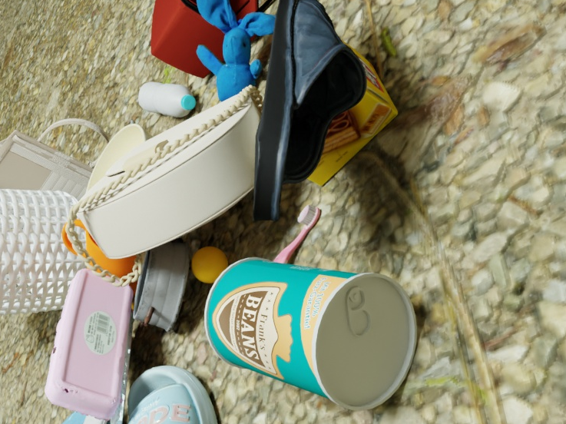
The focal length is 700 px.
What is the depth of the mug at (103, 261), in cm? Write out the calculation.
Opposite edges: (61, 235), (136, 283)
True size ≈ 11.0 cm
Size in pixels = √((136 - 61)² + (283 - 235)²) = 89 px
Distance = focal length × true size / size in pixels = 700 × 11.0 / 89 = 86.5 cm
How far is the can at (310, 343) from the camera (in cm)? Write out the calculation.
Opposite edges: (209, 290), (413, 358)
True size ≈ 17.2 cm
Size in pixels = √((413 - 209)² + (358 - 290)²) = 215 px
Distance = focal length × true size / size in pixels = 700 × 17.2 / 215 = 56.0 cm
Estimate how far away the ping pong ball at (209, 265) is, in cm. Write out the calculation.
Opposite edges: (190, 263), (228, 263)
True size ≈ 4.1 cm
Size in pixels = 228 - 190 = 38 px
Distance = focal length × true size / size in pixels = 700 × 4.1 / 38 = 75.5 cm
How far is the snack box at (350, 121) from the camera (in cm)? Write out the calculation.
Opposite edges: (364, 56), (320, 185)
True size ≈ 12.9 cm
Size in pixels = √((364 - 320)² + (185 - 56)²) = 136 px
Distance = focal length × true size / size in pixels = 700 × 12.9 / 136 = 66.4 cm
